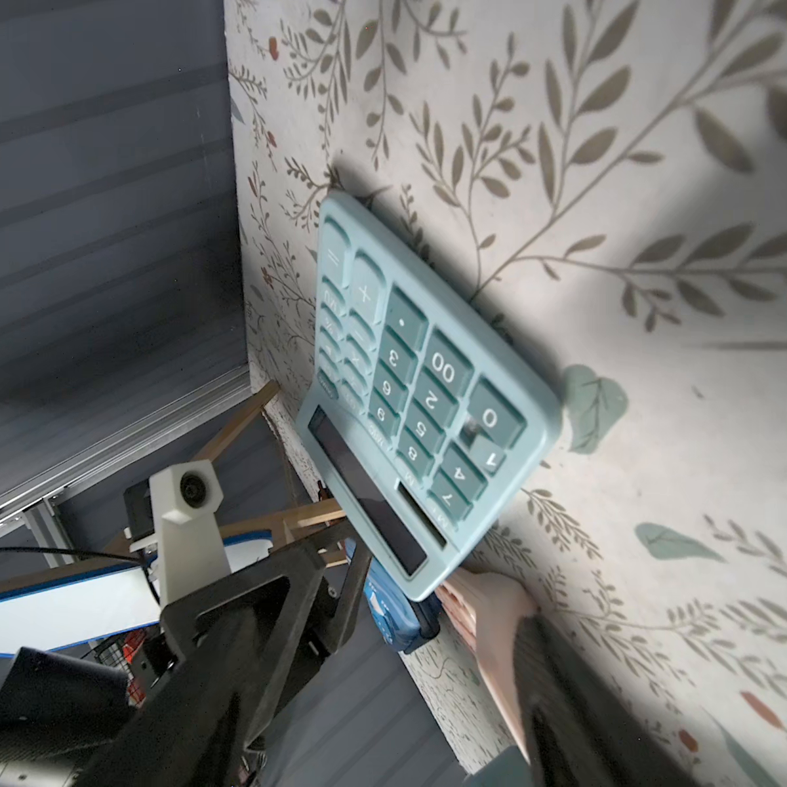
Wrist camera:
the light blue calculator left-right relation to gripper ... right
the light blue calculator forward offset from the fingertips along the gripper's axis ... 8 cm
